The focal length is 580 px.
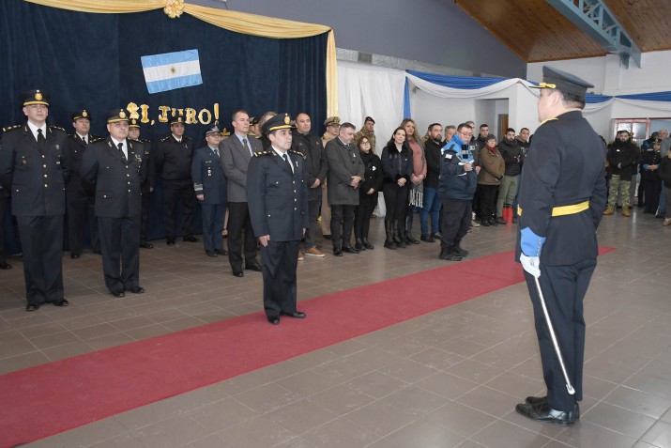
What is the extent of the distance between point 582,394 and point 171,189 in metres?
5.62

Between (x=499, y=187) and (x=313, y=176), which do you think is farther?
(x=499, y=187)

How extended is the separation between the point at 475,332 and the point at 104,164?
3.28 meters

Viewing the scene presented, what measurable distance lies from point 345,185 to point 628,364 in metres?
3.73

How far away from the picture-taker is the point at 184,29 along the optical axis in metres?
7.43

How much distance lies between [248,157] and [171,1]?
263 cm

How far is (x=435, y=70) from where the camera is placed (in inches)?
450

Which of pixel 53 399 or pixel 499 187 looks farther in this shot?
pixel 499 187

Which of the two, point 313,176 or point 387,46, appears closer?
point 313,176

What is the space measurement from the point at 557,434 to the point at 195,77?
6.37m

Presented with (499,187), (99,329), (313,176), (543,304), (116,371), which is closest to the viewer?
(543,304)

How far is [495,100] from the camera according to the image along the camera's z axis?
1230 cm

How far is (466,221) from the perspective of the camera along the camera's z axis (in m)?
6.65

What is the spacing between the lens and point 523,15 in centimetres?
1252

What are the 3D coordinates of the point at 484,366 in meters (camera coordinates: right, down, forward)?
(0.90, 0.86, 3.52)

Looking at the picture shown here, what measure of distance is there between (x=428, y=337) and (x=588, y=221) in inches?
63.0

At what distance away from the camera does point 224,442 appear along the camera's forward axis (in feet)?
8.57

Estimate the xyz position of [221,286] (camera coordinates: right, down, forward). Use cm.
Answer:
(-106, 58, 535)

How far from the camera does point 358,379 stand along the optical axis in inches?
130

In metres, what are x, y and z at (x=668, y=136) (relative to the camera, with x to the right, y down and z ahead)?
(6.33, -1.66, 11.03)

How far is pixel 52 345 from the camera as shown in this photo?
3830 mm

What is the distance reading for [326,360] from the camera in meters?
3.59

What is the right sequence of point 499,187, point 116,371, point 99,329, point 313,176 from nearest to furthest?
point 116,371 → point 99,329 → point 313,176 → point 499,187
